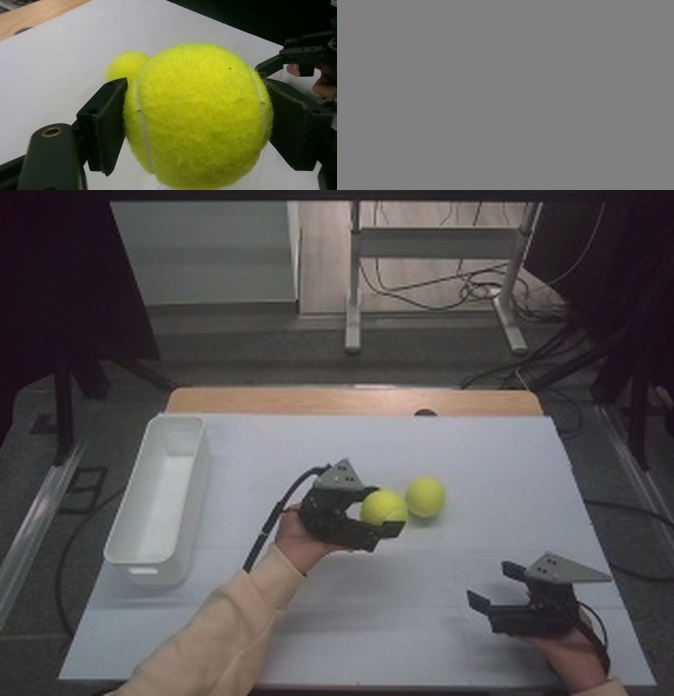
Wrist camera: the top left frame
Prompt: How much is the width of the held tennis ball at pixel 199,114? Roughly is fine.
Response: 67 mm

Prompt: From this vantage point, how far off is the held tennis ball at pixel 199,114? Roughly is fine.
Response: 76 mm

